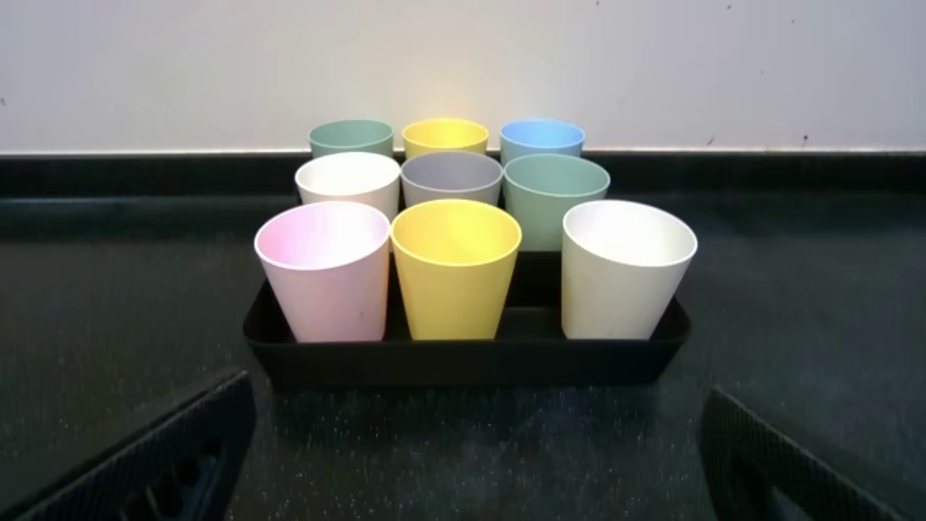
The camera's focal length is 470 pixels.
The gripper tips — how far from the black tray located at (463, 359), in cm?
It measures 17.4cm.
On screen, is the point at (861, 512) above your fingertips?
No.
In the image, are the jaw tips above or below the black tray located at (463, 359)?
In the image, the jaw tips are below the black tray located at (463, 359).
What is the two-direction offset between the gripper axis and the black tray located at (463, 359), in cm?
Move 0.3cm to the left and 9.6cm down.
